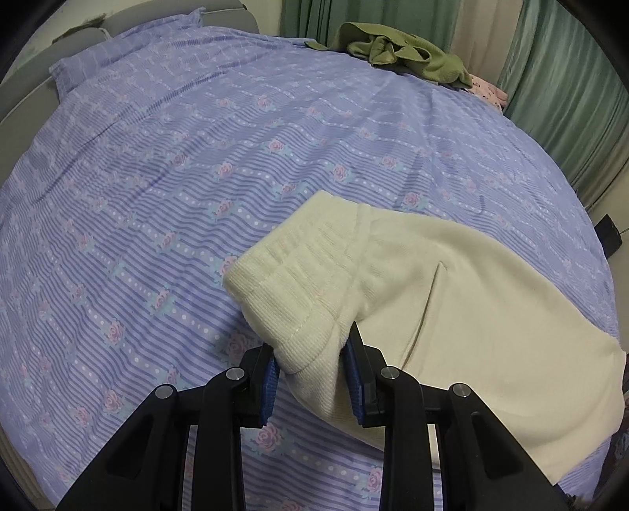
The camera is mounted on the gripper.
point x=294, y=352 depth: 9.3 centimeters
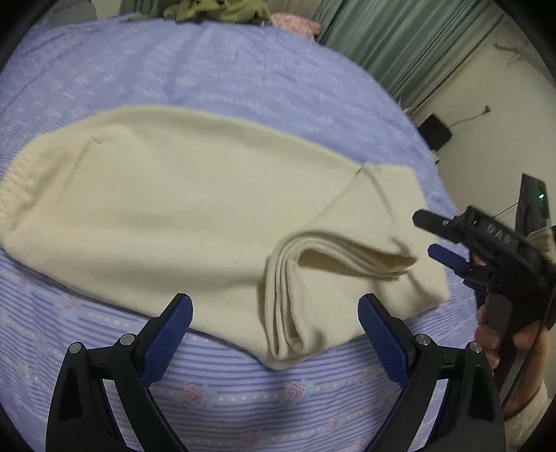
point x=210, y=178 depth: 21.0 centimeters
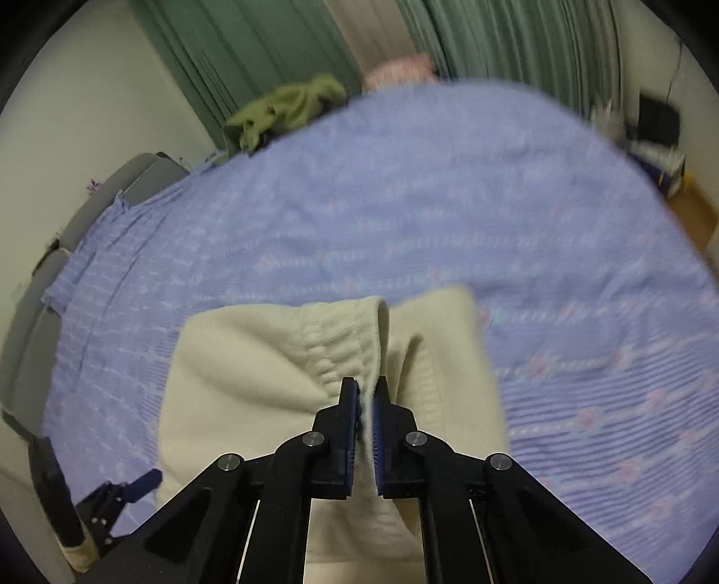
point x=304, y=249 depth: 35.9 centimeters
